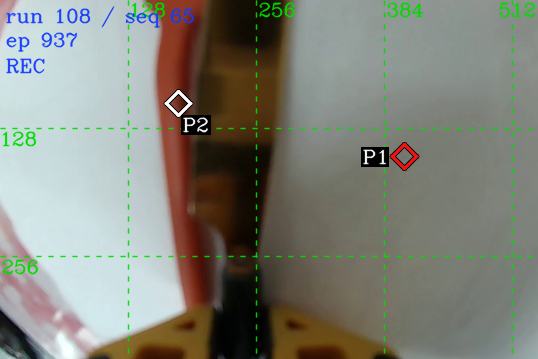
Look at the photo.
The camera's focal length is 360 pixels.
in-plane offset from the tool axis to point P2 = left: 1.6 cm, then up: 5.8 cm
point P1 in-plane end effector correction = right: 2.9 cm, then up: 5.4 cm
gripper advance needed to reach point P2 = 1.5 cm
